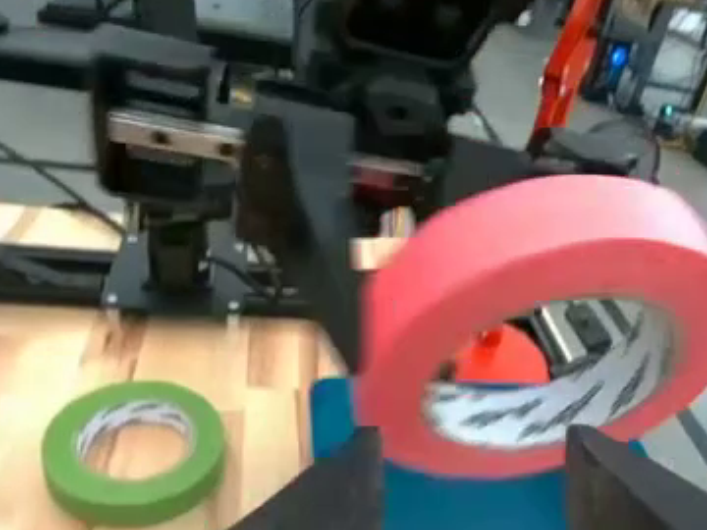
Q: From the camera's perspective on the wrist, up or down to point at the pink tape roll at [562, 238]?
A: up
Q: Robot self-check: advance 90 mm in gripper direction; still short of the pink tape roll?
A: nope
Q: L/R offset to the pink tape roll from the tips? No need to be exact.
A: 24 mm right
